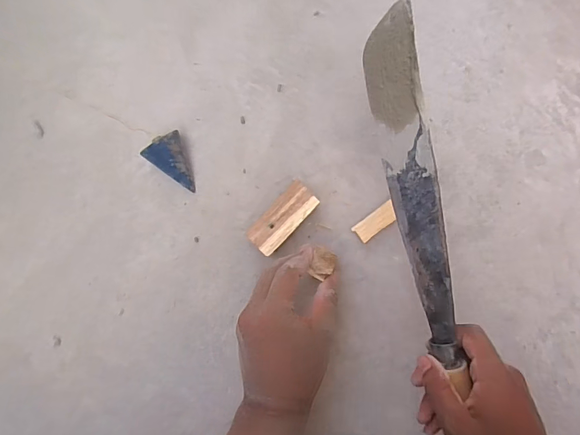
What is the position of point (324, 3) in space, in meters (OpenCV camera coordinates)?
(0.040, -0.254, 0.466)

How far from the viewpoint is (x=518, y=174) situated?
44.6 centimetres

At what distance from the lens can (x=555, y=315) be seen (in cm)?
42.9

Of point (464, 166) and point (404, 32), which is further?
point (464, 166)

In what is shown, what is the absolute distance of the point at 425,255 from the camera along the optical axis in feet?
1.090

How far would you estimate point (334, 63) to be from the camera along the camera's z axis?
45.7 centimetres

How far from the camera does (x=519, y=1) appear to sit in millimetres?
475

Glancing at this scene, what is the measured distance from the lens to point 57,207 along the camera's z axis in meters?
0.435

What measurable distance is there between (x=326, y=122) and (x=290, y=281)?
212 mm

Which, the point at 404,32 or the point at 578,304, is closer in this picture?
the point at 404,32

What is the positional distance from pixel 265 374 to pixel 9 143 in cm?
38.1

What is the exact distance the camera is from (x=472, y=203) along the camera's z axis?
0.446 metres

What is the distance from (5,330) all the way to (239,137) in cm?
33.5

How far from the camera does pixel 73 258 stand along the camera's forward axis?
433 mm

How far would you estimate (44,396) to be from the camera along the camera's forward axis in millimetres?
422

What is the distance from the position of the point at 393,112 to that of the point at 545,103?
0.248 metres

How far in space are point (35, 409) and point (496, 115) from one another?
609mm

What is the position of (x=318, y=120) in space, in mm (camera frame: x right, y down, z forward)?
(32, -112, 452)

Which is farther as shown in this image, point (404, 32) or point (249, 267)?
point (249, 267)

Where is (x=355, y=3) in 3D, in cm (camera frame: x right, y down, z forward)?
(7.7, -25.0, 46.1)

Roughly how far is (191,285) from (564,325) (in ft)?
1.336
